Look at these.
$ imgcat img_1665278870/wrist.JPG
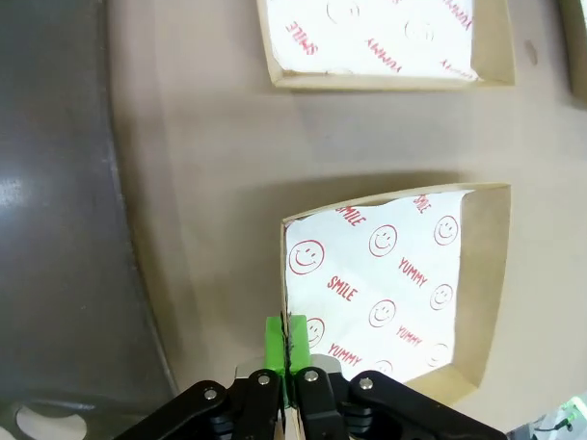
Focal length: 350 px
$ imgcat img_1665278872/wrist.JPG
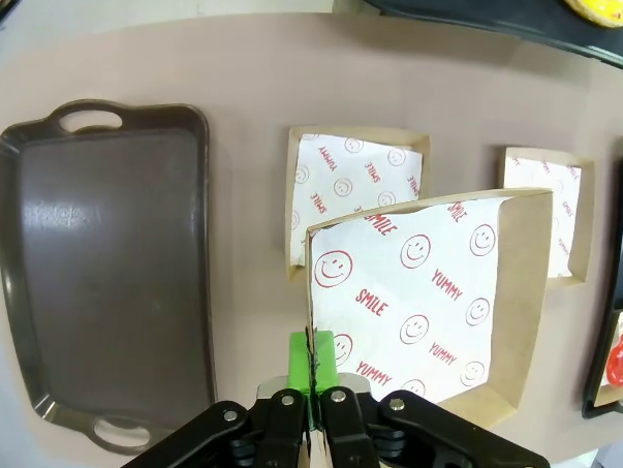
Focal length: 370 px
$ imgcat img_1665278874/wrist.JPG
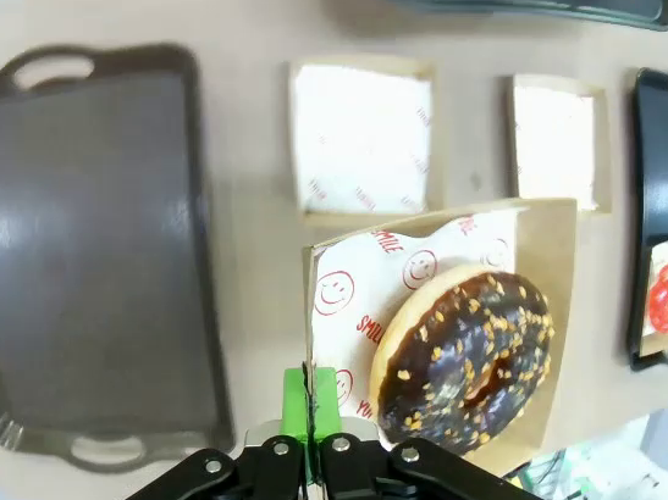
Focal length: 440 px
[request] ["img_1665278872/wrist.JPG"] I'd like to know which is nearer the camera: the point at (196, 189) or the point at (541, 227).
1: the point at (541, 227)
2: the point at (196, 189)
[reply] 1
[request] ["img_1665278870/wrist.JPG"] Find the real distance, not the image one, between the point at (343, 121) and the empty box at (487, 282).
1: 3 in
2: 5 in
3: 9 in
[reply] 2
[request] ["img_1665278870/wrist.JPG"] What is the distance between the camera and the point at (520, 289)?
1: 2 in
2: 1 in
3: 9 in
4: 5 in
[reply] 3
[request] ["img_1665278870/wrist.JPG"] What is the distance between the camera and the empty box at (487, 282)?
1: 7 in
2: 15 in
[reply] 1
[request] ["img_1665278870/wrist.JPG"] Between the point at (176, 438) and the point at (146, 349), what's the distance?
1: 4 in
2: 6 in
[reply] 2
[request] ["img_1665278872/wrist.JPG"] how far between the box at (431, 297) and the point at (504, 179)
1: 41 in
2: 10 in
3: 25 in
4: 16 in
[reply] 2
